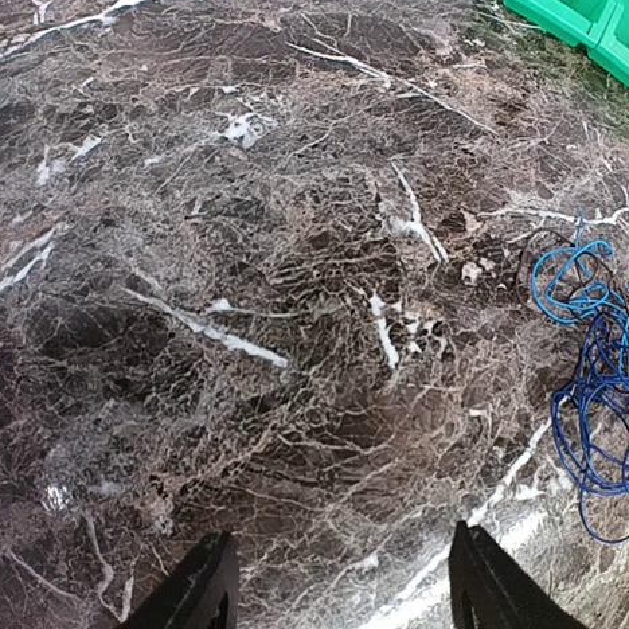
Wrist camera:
How far back from the lens is the marble?
A) 23.2 cm
B) 50.5 cm
C) 34.2 cm
A
Do you need to move left to be aligned with the marble?
A) No
B) Yes
B
Give the up/down error between the gripper's forward axis and the marble, measured in the wrist camera view.
A) down 3.5 cm
B) up 3.5 cm
B
